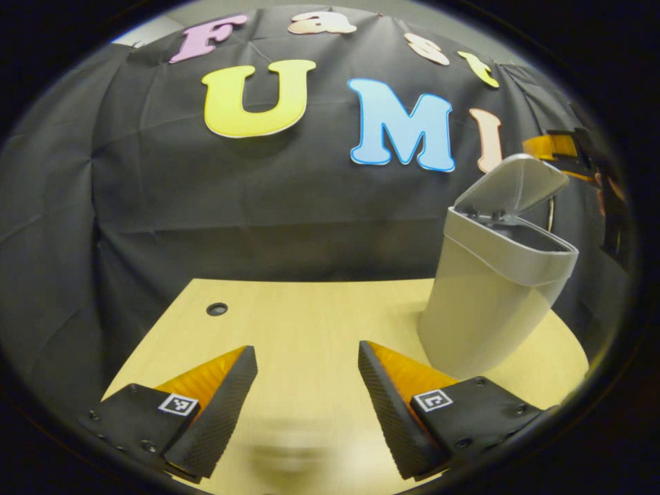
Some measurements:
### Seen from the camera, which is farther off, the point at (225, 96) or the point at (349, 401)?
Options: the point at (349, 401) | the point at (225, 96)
the point at (225, 96)

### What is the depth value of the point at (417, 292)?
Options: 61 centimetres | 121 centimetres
61 centimetres

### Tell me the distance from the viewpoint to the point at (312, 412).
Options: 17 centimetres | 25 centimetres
25 centimetres

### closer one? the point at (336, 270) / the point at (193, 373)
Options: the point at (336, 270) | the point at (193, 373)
the point at (193, 373)

